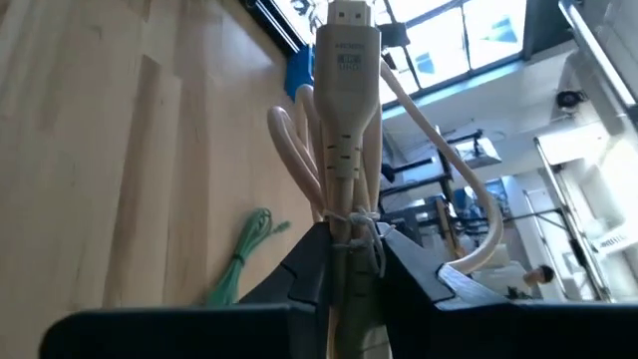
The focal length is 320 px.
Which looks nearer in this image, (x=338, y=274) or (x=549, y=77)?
(x=338, y=274)

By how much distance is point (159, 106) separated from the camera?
29.2 cm

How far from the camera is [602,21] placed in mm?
3360

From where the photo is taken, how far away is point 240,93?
0.43 metres

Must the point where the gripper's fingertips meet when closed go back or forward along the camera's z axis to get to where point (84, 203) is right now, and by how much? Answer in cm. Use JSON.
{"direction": "forward", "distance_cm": 10.2}

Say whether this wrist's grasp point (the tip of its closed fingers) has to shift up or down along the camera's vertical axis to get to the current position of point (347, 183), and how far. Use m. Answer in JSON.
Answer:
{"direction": "up", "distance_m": 0.018}

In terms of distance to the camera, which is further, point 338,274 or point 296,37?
point 296,37

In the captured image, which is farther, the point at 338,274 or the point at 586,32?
the point at 586,32

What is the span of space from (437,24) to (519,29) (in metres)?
0.98

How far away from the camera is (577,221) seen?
4092 millimetres

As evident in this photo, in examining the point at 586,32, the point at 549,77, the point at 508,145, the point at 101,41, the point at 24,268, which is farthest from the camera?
the point at 508,145

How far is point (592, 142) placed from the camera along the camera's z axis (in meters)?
4.14

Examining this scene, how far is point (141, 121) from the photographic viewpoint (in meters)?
0.27

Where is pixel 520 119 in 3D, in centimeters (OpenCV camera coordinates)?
(289.6, -91.5, 476.6)

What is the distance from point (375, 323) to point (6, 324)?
0.19 m

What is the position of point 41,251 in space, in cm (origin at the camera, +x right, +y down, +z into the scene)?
(-16.3, 4.1, 18.3)

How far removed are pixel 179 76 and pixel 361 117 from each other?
0.30 m

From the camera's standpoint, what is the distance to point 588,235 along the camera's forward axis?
156.97 inches

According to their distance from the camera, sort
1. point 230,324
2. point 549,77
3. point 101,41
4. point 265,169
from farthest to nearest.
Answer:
1. point 549,77
2. point 265,169
3. point 101,41
4. point 230,324

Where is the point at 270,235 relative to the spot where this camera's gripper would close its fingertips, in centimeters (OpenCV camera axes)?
(-7.9, 5.0, 29.2)

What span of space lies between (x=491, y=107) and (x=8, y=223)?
528.2cm

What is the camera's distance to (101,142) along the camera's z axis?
0.766 ft

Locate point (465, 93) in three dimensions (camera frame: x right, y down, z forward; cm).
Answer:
(196.1, -123.3, 453.5)

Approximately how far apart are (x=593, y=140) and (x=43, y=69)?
210.09 inches

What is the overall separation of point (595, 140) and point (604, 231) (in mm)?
1145

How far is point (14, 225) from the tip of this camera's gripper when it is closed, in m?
0.19

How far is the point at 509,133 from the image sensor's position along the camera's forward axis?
4998mm
